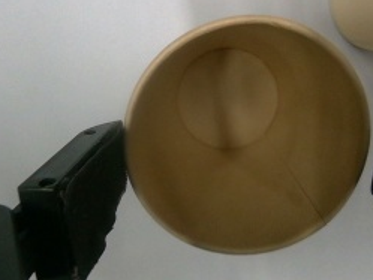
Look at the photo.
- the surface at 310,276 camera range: 20.2 cm
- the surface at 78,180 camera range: 6.9 cm
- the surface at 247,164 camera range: 14.9 cm
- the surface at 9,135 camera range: 18.7 cm
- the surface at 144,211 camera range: 19.7 cm
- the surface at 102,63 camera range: 17.2 cm
